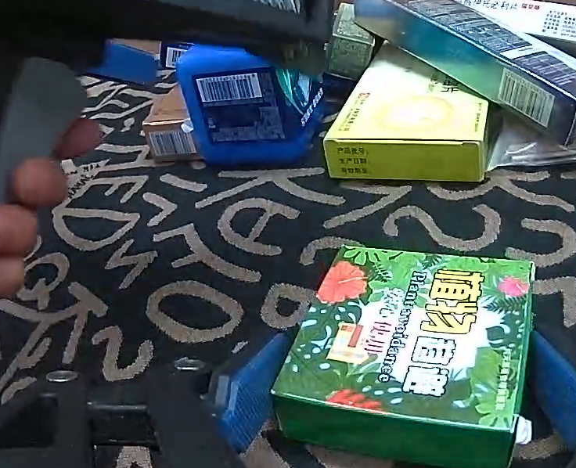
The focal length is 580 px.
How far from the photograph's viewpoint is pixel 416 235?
8.35 inches

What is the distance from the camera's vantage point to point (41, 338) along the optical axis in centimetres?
21.5

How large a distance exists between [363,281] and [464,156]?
102mm

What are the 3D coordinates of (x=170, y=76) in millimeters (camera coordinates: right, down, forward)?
(-88, -112, 409)

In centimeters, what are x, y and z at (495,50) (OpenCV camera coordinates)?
(8.7, -7.9, 23.0)

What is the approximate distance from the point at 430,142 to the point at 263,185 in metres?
0.08

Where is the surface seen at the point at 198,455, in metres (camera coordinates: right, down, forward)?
(-0.013, 0.029, 0.073)

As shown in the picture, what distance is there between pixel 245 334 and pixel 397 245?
6.4 centimetres

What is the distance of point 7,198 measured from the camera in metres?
0.15

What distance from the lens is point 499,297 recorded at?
5.13 inches

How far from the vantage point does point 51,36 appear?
147 millimetres

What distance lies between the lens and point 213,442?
0.250ft

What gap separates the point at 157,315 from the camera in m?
0.21

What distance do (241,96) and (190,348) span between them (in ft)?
0.39

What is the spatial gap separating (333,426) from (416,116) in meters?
0.15

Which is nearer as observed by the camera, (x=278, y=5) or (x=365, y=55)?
(x=278, y=5)

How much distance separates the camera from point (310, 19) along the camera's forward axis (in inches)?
7.04

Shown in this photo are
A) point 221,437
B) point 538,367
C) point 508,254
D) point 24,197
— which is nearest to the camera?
point 221,437

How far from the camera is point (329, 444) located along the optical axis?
0.434ft

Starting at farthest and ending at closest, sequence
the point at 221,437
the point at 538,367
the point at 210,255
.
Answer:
1. the point at 210,255
2. the point at 538,367
3. the point at 221,437

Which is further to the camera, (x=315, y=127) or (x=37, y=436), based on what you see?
(x=315, y=127)

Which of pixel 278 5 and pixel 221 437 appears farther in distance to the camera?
pixel 278 5
